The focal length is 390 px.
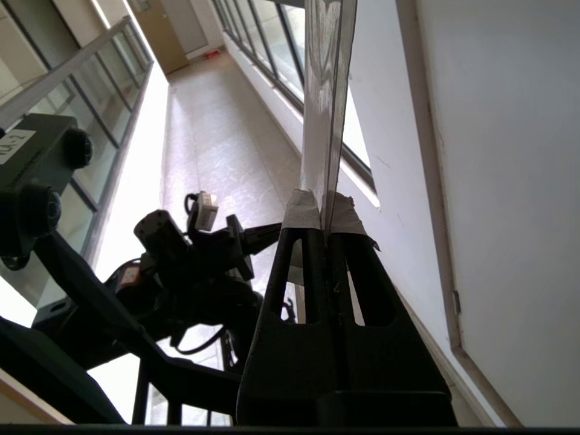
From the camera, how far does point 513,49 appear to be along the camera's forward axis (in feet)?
1.69

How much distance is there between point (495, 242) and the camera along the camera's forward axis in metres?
0.76

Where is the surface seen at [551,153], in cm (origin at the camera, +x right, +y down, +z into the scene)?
(35.3, -8.6, 52.6)

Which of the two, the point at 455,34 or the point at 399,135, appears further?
the point at 399,135

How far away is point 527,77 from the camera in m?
0.51

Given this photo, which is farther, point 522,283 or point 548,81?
point 522,283

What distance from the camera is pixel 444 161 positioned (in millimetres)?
823

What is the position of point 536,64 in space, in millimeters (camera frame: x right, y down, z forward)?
(311, -193, 491)

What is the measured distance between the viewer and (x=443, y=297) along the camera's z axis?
1.11m

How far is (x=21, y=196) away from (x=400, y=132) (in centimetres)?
86.7

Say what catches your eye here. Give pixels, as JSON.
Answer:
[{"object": "card", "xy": [327, 90]}]

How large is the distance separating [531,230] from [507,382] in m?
0.56

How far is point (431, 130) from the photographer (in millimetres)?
821

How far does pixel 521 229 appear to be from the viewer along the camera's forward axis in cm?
65.6

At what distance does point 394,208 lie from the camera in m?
1.18

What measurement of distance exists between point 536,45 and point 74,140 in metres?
0.53

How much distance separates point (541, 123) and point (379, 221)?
2.926ft

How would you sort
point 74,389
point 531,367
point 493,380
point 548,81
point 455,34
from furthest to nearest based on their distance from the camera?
1. point 493,380
2. point 531,367
3. point 455,34
4. point 548,81
5. point 74,389
